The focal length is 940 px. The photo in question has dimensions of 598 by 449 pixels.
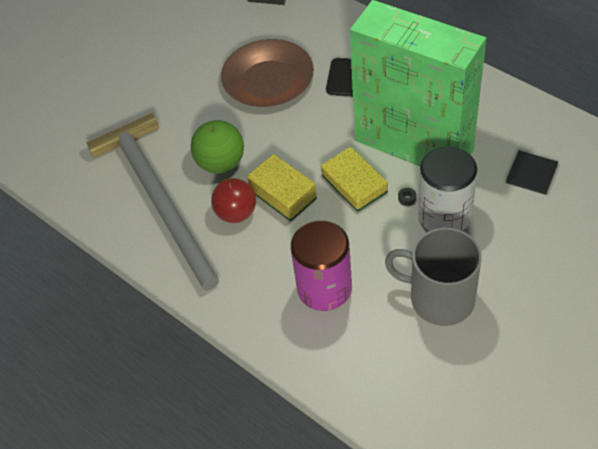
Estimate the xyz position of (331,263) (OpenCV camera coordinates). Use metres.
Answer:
(0.040, 0.048, 1.151)

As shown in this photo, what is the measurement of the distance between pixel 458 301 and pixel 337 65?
489mm

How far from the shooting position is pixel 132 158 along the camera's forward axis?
1386 mm

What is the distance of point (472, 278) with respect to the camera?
113.7cm

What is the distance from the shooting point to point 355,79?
4.230 feet

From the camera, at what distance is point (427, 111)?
1.260 metres

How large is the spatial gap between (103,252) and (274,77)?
396 mm

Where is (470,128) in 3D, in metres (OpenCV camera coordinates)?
(0.237, -0.133, 1.302)

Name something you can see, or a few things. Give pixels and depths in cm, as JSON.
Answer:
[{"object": "mug", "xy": [443, 265], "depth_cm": 124.3}, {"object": "hammer", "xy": [156, 191], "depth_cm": 134.4}, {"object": "box", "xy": [414, 83], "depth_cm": 123.1}, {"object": "can", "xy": [322, 265], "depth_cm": 115.0}]

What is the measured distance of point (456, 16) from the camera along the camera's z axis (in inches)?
100.17

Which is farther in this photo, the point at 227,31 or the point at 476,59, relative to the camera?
the point at 227,31

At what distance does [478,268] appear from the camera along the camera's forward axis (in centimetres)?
113.9

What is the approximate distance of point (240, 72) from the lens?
149.2 centimetres

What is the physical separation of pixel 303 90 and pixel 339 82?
0.202 feet

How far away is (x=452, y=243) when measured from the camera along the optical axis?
47.15 inches

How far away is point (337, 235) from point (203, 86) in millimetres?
442
